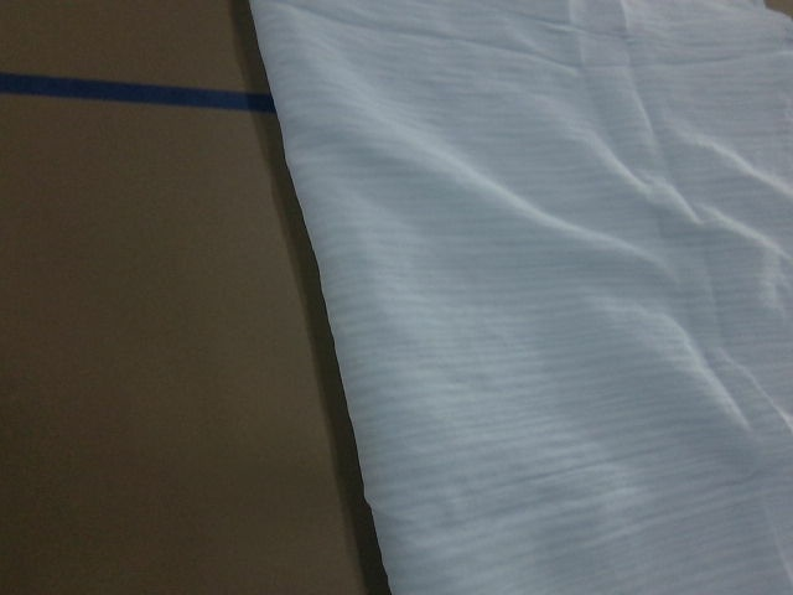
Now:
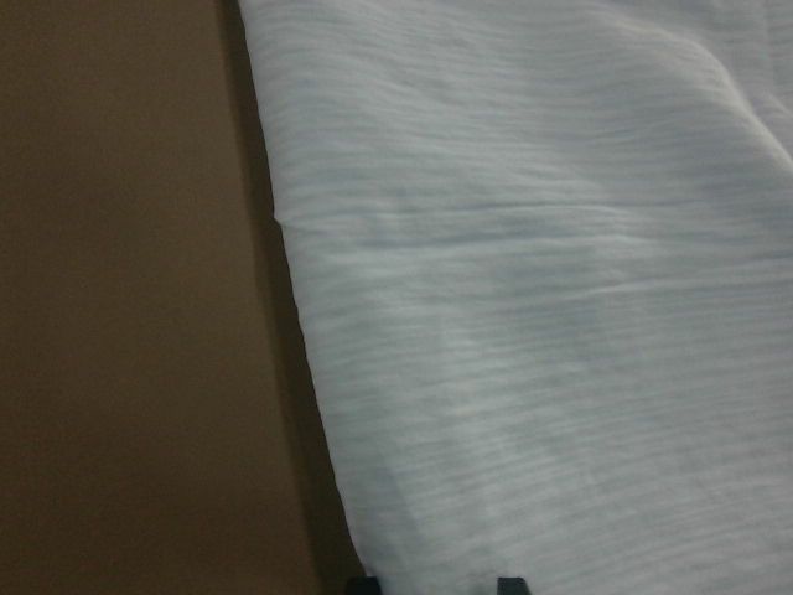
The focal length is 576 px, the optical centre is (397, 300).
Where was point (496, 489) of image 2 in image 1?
out of view
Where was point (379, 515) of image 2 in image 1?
out of view
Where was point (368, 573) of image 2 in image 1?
out of view
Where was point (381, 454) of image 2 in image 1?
out of view
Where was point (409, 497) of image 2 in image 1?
out of view
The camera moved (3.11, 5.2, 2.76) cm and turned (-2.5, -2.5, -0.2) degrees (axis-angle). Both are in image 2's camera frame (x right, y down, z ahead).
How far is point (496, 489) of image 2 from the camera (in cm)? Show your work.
In image 1: out of view, so can't triangulate
Estimated depth: about 18.4 cm
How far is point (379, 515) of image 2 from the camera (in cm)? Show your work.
In image 1: out of view, so can't triangulate
Estimated depth: about 17.1 cm
